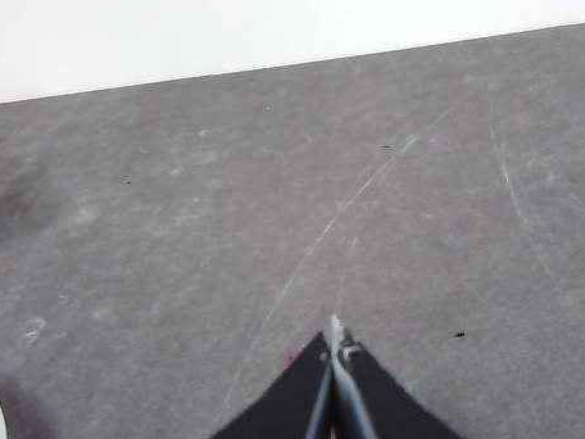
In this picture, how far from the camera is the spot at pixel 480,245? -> 36.2 cm
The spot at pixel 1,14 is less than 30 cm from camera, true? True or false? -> false
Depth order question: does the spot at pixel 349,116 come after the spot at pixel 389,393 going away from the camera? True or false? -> true
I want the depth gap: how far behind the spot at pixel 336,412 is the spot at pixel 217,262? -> 27.7 cm
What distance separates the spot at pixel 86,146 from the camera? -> 60.0 cm
